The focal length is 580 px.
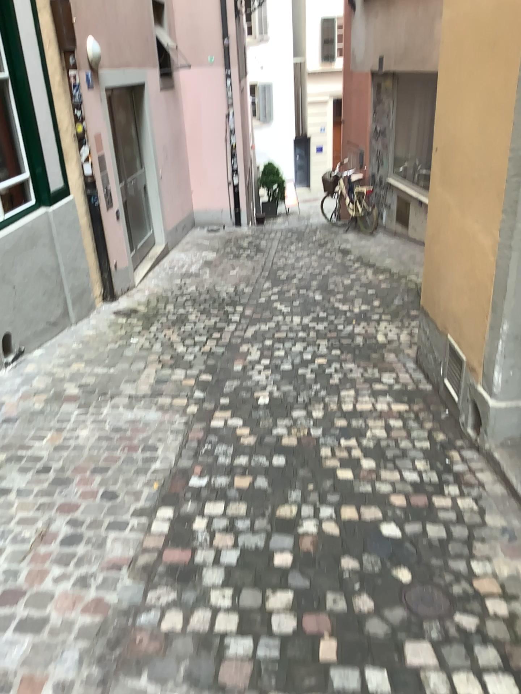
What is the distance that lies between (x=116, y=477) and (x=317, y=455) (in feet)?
3.23

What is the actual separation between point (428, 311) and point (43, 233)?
121 inches

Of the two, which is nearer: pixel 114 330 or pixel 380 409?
pixel 380 409

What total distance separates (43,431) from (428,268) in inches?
99.8

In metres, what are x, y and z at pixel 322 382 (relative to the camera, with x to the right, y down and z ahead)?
(0.41, 0.28, 3.69)

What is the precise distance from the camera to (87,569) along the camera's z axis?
2.16 m

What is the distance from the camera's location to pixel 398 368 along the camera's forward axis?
3.88 m

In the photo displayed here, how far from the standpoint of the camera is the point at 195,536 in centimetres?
233

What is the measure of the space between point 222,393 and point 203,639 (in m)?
1.82

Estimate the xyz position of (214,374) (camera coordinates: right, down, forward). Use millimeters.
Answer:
(-301, 233, 3852)

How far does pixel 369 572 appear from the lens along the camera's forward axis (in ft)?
7.02

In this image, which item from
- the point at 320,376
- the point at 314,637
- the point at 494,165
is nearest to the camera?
the point at 314,637

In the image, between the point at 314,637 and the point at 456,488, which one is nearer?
the point at 314,637

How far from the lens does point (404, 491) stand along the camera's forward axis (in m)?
2.62

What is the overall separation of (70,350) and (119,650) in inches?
110

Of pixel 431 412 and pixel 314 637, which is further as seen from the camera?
pixel 431 412

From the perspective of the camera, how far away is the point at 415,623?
6.30 ft

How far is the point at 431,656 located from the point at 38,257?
13.0 feet

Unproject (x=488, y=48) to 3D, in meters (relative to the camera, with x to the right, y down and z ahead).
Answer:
(1.01, -1.28, 2.54)

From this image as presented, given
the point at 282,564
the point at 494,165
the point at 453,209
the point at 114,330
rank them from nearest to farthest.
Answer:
1. the point at 282,564
2. the point at 494,165
3. the point at 453,209
4. the point at 114,330

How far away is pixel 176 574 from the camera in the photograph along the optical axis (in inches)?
84.4

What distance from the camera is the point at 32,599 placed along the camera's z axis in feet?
6.61

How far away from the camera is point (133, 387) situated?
3.69 m
